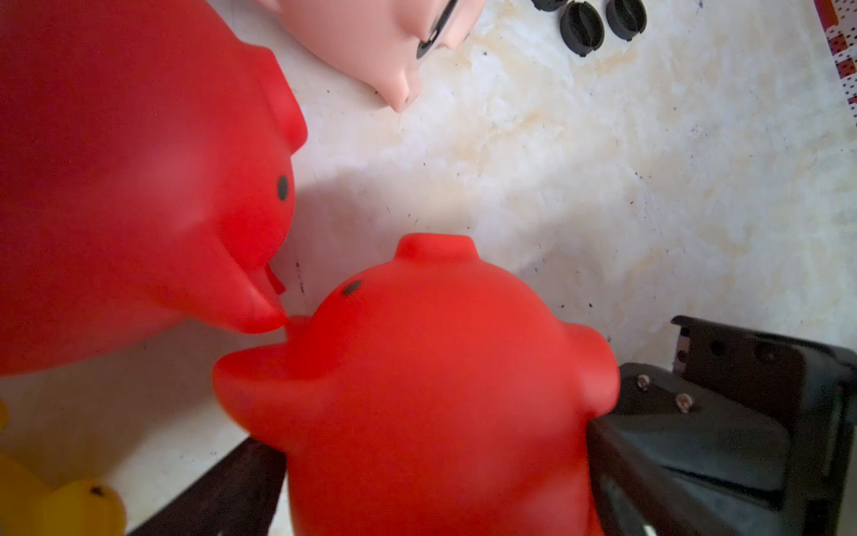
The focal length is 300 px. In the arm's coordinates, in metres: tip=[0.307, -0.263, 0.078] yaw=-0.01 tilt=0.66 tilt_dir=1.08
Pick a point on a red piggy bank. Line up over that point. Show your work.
Red piggy bank: at (426, 399)
Going straight down, the gripper lands at: (432, 435)
Offset right in the image ≈ -0.009 m
Offset up in the image ≈ 0.018 m
Image right, in the arm's axes = (cos(yaw), sin(yaw)) = (cos(-0.01), sin(-0.01)) = (1.000, -0.010)
Image up, in the arm's axes = (-sin(yaw), cos(yaw)) = (0.010, 1.000)
Move = offset right × image right + offset up × image up = -0.009 × (1.000, -0.010) + 0.018 × (0.010, 1.000) = (-0.009, 0.018) m
Goal = tip + move = (0.307, -0.263) + (-0.009, 0.018) = (0.298, -0.245) m
Length of the move = √((-0.009)² + 0.018²) = 0.02012 m
Lined up already (within 0.02 m)? 0.02012 ≥ 0.02, so no
